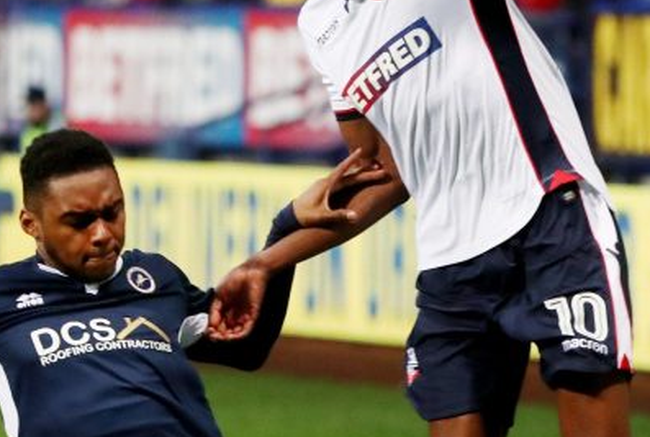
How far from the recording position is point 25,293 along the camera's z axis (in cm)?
1258

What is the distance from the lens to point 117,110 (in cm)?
3616

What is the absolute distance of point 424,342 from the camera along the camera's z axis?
13.0m

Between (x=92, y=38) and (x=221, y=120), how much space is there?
2401 mm

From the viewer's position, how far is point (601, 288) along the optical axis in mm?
12572

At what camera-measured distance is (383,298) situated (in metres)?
30.6

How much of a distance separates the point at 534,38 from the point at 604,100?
1659 centimetres

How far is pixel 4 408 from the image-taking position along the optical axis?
1281cm

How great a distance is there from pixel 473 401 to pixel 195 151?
2235 centimetres

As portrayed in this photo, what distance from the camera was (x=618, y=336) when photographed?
12538mm

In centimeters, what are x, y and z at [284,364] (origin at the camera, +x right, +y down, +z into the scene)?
(-24, 86, 3237)

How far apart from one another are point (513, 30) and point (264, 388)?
707 inches

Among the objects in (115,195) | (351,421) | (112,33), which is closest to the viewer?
(115,195)

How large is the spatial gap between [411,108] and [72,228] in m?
0.98

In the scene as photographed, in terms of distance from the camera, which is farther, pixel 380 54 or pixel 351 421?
pixel 351 421

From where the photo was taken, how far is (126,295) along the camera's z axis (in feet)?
41.7

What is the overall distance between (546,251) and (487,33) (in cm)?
54

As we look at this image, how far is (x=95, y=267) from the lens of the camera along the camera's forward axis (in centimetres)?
1243

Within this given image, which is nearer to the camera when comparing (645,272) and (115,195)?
(115,195)

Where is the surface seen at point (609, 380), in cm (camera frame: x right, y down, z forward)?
(65, 37, 1252)

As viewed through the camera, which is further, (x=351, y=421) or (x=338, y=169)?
(x=351, y=421)

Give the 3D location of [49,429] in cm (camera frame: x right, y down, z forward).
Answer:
(-62, 48, 1238)

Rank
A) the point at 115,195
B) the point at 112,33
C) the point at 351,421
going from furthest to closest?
1. the point at 112,33
2. the point at 351,421
3. the point at 115,195
